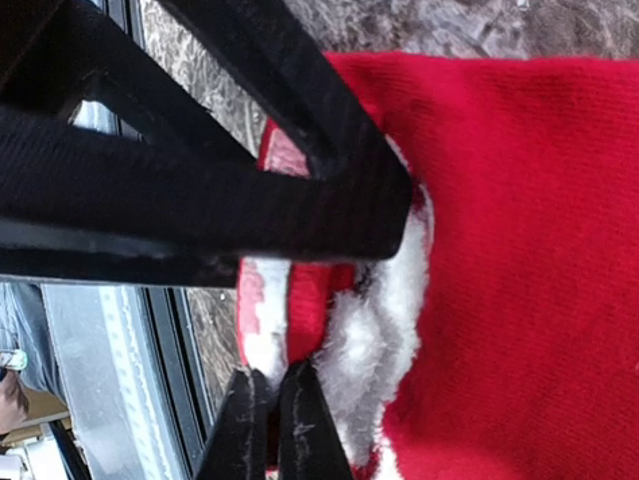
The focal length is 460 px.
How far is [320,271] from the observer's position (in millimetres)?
78

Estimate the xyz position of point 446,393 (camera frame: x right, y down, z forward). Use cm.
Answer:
(2.2, 2.6, 7.3)

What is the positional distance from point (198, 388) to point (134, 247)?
13.2cm

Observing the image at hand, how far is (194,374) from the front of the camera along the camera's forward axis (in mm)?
163

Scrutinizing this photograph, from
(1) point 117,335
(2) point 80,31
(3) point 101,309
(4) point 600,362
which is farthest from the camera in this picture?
(3) point 101,309

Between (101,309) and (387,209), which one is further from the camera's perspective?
(101,309)

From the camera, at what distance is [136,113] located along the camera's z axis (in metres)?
0.084

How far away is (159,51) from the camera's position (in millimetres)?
148

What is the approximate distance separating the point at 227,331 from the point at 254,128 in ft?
0.206

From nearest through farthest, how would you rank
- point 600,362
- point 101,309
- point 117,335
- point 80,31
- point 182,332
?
point 600,362 < point 80,31 < point 182,332 < point 117,335 < point 101,309

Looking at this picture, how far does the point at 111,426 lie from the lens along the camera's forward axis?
0.304 meters

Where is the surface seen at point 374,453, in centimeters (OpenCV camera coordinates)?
(1.1, 4.1, 8.2)

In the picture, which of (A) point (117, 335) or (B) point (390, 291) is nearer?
(B) point (390, 291)

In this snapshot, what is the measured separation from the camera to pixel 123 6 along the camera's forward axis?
174 mm

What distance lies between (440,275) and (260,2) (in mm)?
49

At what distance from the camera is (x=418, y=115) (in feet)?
0.232

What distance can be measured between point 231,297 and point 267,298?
0.058 m

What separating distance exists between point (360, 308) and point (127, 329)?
0.560ft

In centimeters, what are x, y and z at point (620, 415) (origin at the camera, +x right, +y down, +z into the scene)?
(4.2, 2.4, 5.2)

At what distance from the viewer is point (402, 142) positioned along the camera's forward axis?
0.075 m

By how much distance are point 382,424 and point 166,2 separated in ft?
0.260

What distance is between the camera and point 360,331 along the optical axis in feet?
0.268
